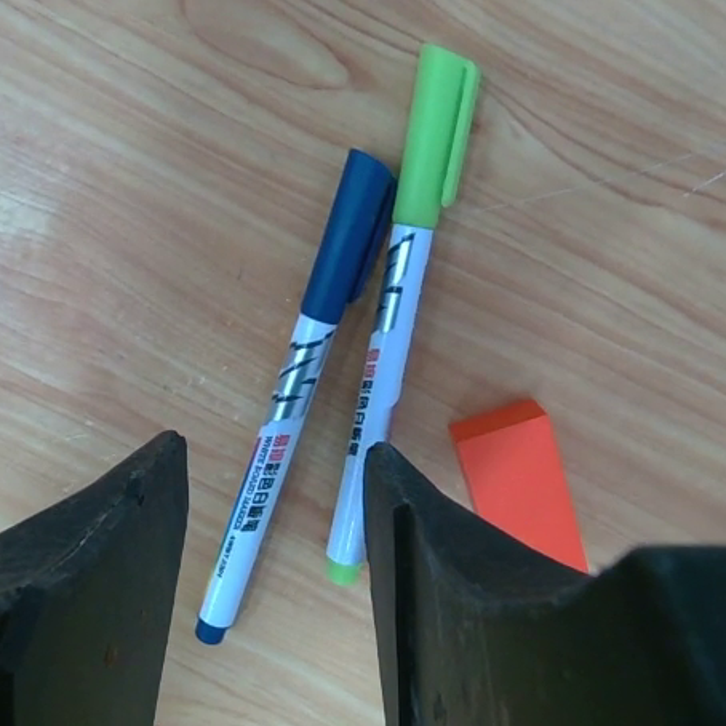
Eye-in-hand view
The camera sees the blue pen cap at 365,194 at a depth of 6 inches.
